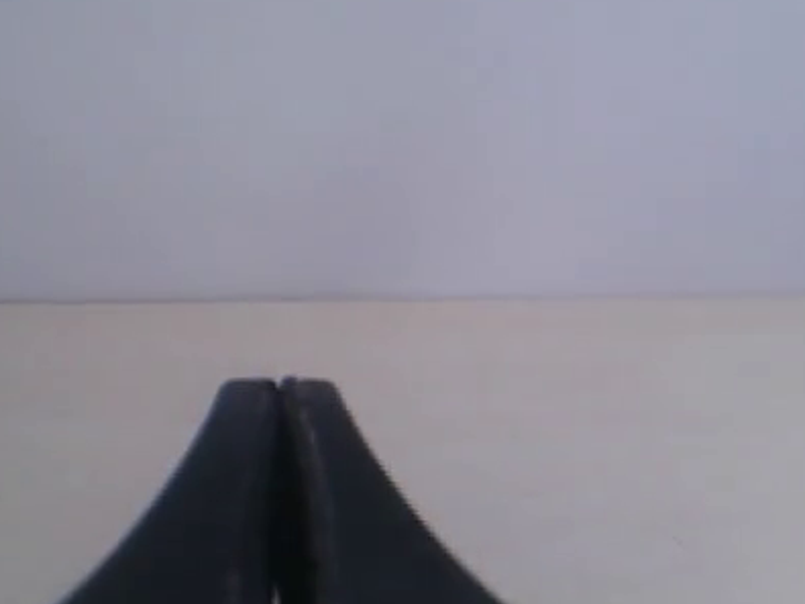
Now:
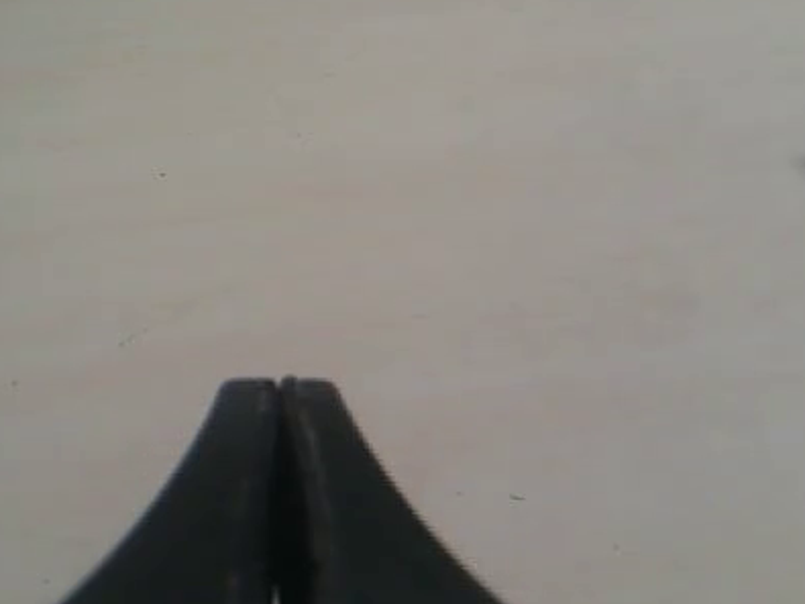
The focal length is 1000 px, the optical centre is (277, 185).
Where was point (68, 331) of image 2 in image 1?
out of view
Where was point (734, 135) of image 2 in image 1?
out of view
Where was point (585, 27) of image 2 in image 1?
hidden
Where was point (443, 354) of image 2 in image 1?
out of view
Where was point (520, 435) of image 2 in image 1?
out of view
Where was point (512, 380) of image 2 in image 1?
out of view
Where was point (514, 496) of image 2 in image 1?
out of view
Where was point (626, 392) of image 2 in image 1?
out of view
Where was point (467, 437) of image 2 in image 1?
out of view
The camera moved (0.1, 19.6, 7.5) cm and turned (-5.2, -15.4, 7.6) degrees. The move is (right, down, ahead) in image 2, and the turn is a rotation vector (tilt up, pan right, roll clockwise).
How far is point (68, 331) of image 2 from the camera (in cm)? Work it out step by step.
Match in image 1: out of view, so can't triangulate
Depth: about 37.9 cm
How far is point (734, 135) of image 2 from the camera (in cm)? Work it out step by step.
Match in image 1: out of view, so can't triangulate
Depth: about 45.1 cm
